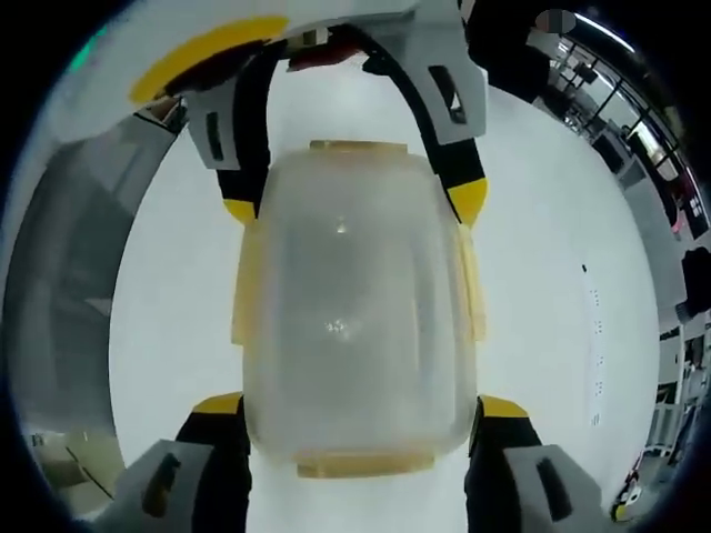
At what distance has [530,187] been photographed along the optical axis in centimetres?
23.3

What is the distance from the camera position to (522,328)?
17.7 centimetres

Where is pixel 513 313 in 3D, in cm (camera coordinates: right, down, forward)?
(14.5, 2.8, 18.0)

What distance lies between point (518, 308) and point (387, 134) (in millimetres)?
236

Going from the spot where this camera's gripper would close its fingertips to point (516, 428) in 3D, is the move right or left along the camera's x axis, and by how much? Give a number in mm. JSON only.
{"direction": "right", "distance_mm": 49}

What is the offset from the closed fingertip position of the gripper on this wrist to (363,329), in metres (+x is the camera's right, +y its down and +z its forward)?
(-0.007, -0.029, 0.008)

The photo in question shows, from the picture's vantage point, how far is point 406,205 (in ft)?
0.498

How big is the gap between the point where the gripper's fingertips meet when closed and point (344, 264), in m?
0.073

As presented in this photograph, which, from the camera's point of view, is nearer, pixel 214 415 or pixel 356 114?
pixel 214 415

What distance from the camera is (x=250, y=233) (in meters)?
0.117

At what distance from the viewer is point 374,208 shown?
153 mm

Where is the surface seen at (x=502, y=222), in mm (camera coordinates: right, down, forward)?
(155, -65, 209)

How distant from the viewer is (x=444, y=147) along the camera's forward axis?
7.7cm

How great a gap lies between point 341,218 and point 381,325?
0.075m

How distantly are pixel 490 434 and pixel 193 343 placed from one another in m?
0.208

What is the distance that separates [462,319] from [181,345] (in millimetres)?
215

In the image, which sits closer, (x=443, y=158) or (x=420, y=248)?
(x=443, y=158)

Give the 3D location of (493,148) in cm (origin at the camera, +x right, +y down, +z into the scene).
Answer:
(19.4, -19.3, 24.9)

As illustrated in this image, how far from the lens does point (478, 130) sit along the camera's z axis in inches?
2.57

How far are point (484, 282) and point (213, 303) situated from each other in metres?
0.234

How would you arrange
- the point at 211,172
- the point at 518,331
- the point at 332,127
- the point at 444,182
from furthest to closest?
the point at 332,127, the point at 211,172, the point at 518,331, the point at 444,182

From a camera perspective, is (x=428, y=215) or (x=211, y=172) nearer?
(x=428, y=215)

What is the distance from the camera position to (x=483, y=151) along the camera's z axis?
0.243 metres

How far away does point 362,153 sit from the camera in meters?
0.134

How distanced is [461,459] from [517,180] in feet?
1.061

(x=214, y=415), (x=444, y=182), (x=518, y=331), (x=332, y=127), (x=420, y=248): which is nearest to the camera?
(x=214, y=415)

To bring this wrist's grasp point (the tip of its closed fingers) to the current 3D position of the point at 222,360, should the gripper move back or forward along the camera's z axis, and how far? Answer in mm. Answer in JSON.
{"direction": "forward", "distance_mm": 27}
